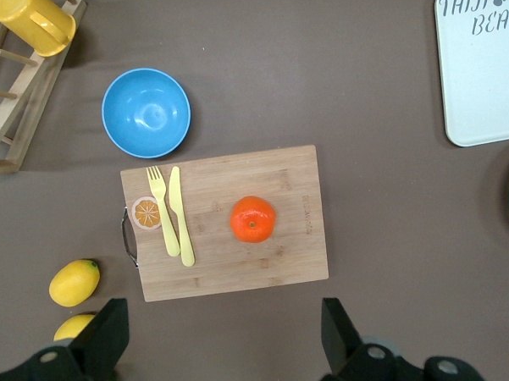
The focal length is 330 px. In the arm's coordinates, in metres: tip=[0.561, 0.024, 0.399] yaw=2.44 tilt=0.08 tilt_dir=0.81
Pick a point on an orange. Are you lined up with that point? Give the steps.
Orange: at (254, 215)
Where the gripper would land: (241, 179)
Offset right in the picture ~ 0.020 m
Offset up in the picture ~ -0.046 m
Picture right, in the arm's axes = (cos(yaw), sin(yaw)) = (cos(2.44), sin(2.44)) = (-0.764, 0.645)
Picture up, in the arm's axes = (-sin(yaw), cos(yaw)) = (-0.645, -0.764)
Move = offset right * picture right + offset up * picture up = 0.020 * (-0.764, 0.645) + (-0.046) * (-0.645, -0.764) = (0.014, 0.048) m
New position = tip + move = (0.561, 0.024) + (0.014, 0.048) = (0.575, 0.072) m
Length of the move = sqrt(0.014**2 + 0.048**2) = 0.050 m
Lined up (within 0.02 m)? 0.050 >= 0.02, so no
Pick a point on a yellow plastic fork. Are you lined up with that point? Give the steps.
Yellow plastic fork: at (157, 188)
Where the gripper would land: (241, 179)
Offset right in the picture ~ -0.139 m
Offset up in the picture ~ -0.011 m
Picture right, in the arm's axes = (cos(yaw), sin(yaw)) = (cos(2.44), sin(2.44)) = (-0.764, 0.645)
Picture up, in the arm's axes = (-sin(yaw), cos(yaw)) = (-0.645, -0.764)
Move = offset right * picture right + offset up * picture up = -0.139 * (-0.764, 0.645) + (-0.011) * (-0.645, -0.764) = (0.113, -0.081) m
New position = tip + move = (0.561, 0.024) + (0.113, -0.081) = (0.674, -0.057) m
Length of the move = sqrt(0.113**2 + (-0.081)**2) = 0.139 m
Lined up (within 0.02 m)? 0.139 >= 0.02, so no
